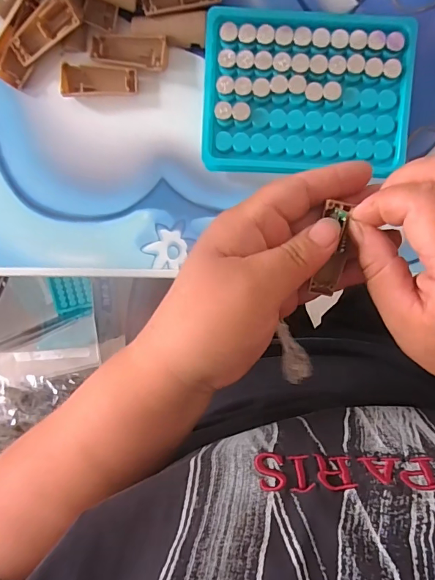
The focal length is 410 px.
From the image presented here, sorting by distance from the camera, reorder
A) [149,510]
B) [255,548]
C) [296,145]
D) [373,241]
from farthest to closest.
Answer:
1. [296,145]
2. [373,241]
3. [149,510]
4. [255,548]

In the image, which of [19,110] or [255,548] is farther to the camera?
[19,110]

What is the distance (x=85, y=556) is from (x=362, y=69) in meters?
0.306

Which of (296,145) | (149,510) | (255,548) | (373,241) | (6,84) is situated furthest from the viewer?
(6,84)

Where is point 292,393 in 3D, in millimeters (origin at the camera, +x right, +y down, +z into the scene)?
(56, 77, 291)

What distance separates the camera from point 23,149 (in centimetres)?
31.2

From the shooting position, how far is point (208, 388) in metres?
0.211

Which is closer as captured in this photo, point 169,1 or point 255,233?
point 255,233

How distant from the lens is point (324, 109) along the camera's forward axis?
27.4 cm

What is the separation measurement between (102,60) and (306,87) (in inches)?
5.49

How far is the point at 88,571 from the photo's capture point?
0.159m

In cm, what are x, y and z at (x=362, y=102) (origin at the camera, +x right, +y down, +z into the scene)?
(9.5, -12.0, 27.1)

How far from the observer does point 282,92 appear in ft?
0.891

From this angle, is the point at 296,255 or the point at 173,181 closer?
the point at 296,255

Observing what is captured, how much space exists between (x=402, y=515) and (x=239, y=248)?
136mm

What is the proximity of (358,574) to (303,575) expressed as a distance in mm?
21

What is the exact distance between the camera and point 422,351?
0.193 metres

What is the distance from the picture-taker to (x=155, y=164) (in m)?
0.302

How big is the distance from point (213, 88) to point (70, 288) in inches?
23.91

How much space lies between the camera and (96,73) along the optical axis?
0.303m

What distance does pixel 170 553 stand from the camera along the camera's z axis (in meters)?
0.157

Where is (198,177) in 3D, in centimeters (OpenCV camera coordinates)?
(-1.2, -7.8, 30.0)

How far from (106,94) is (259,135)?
111 mm
